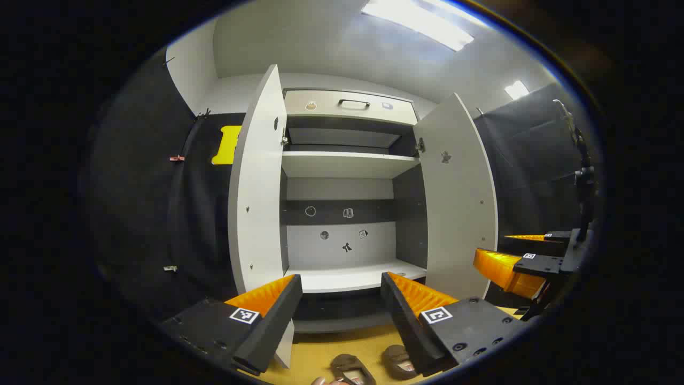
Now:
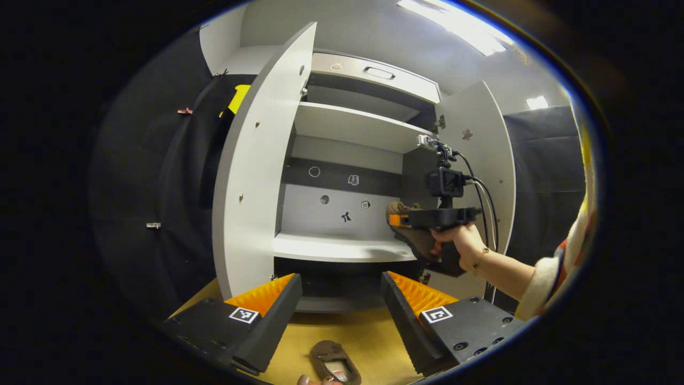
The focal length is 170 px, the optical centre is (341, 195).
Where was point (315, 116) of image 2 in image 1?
[300, 162]
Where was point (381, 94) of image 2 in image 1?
[359, 127]
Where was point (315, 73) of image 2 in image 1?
[292, 117]
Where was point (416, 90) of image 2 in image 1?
[392, 115]
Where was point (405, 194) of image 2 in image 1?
[399, 218]
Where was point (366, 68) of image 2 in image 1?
[340, 102]
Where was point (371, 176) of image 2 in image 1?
[364, 206]
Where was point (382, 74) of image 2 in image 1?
[356, 105]
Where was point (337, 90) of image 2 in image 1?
[317, 128]
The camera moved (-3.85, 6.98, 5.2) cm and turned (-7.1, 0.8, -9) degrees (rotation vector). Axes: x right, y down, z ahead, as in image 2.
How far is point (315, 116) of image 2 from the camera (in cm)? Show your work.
In image 1: (300, 162)
Lens distortion: too large to triangulate
Depth ~ 50.1 cm
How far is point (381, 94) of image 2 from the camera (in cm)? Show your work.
In image 1: (359, 127)
Lens distortion: too large to triangulate
Depth ~ 55.3 cm
